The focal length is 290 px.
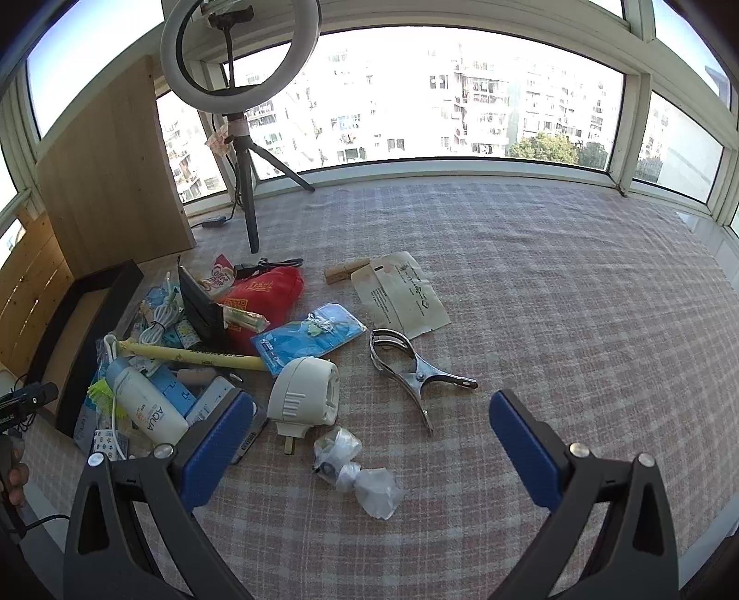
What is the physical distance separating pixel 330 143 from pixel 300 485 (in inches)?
22.01

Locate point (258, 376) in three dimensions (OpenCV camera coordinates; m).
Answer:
(-0.117, 0.072, 0.276)

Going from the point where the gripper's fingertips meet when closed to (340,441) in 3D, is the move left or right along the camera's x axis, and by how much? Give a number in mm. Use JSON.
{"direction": "left", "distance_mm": 24}

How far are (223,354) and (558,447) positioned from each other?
0.932 ft

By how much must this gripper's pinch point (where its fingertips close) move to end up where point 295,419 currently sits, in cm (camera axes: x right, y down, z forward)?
(-5.8, 4.9, 7.1)

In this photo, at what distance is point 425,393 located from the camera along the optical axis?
247 millimetres

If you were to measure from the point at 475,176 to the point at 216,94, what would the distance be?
1.604 feet

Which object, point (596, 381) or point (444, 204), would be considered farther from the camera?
point (444, 204)

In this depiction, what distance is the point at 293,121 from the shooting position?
17.74 inches

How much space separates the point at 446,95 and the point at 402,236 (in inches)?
12.34

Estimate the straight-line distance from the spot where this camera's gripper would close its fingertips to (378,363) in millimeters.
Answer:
128

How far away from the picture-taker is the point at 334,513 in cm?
18.5

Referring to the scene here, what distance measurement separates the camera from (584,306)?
27.8cm

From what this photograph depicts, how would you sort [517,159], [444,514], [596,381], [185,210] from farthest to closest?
[185,210], [517,159], [596,381], [444,514]

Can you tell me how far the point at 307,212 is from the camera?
0.469m

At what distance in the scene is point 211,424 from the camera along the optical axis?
7.8 centimetres

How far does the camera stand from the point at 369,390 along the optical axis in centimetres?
25.5

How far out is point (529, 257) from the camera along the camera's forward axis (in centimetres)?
34.0

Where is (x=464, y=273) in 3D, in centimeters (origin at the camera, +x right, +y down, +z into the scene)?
(11.5, -4.3, 33.5)

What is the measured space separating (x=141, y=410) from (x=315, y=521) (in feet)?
0.635

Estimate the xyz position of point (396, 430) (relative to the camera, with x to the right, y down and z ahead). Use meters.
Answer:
(0.023, 0.105, 0.228)

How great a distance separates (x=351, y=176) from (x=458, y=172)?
21.1cm

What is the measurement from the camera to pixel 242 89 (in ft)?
0.919

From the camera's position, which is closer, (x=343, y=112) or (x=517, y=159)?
(x=343, y=112)

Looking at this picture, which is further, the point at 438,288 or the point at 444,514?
the point at 438,288

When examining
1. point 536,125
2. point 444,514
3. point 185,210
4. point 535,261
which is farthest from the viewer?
point 185,210

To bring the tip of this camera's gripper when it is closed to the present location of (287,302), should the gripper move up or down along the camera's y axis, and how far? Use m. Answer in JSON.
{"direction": "up", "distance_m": 0.043}
